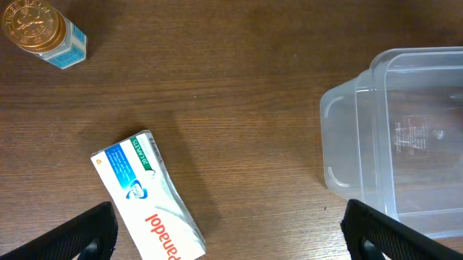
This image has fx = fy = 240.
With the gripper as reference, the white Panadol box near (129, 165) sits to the left.
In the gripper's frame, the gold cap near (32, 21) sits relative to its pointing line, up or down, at 6.9 cm up.
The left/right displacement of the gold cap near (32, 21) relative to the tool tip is 14.8 cm left.
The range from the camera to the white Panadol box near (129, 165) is 19.2 cm.
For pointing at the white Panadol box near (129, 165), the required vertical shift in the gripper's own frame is down.
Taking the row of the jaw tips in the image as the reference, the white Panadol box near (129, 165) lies above it.
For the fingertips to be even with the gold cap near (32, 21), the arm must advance 12.0 cm.
